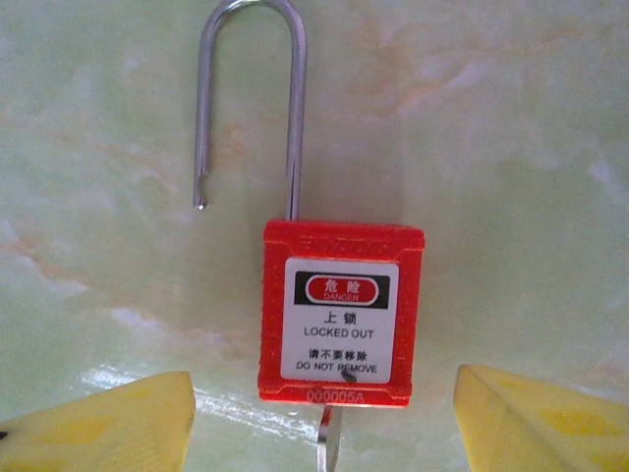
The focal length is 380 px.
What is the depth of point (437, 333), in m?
0.115
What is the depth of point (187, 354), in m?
0.115
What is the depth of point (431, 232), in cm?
11.1
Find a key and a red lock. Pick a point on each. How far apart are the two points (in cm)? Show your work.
Key: pixel (329, 444), depth ≈ 11.1 cm
Red lock: pixel (341, 313), depth ≈ 9.3 cm
Difference in the image plane ≈ 4.3 cm
Depth difference = 11.1 - 9.3 = 1.8 cm
Distance = √(difference in the image plane² + depth difference²) = √(4.3² + 1.8²) = 4.7 cm
